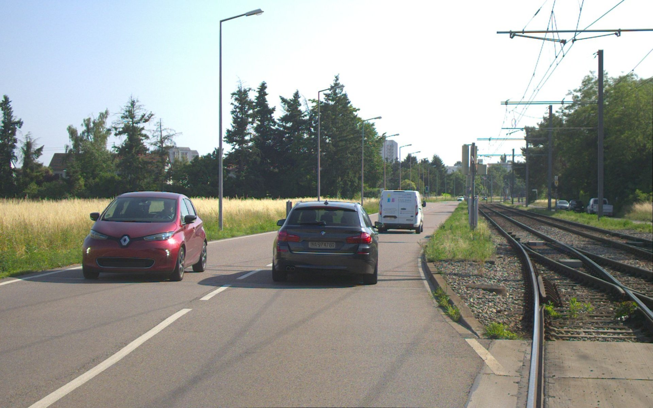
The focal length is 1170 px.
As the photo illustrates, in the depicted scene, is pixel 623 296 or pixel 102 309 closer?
pixel 102 309

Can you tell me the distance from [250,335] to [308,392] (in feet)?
12.6

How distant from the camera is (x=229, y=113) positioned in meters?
45.4

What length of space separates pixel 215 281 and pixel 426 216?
32.7 m

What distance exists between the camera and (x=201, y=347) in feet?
37.5

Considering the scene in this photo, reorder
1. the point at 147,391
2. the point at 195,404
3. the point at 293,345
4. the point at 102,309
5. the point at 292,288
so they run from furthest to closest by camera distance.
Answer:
the point at 292,288 → the point at 102,309 → the point at 293,345 → the point at 147,391 → the point at 195,404

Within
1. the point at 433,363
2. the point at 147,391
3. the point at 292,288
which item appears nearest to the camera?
the point at 147,391

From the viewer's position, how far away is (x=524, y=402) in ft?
28.7

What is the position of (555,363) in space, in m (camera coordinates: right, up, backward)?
(2.13, -1.49, -10.71)

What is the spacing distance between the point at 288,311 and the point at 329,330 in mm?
2273

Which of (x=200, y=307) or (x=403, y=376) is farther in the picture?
(x=200, y=307)

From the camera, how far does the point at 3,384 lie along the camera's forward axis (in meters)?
8.89

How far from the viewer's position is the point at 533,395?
9080 millimetres

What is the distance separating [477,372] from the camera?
10.1 metres

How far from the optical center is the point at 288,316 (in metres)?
14.5

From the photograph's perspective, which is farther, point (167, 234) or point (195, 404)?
point (167, 234)

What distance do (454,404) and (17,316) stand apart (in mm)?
6882

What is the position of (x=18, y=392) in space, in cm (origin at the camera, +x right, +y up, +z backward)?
(-226, -142, -862)

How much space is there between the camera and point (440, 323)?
14319 millimetres

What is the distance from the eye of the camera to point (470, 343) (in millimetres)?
12144

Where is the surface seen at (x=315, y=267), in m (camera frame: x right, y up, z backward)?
(-0.15, -1.11, -19.35)

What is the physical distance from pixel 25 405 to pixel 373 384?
9.20 feet

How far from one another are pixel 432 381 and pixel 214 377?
1787mm
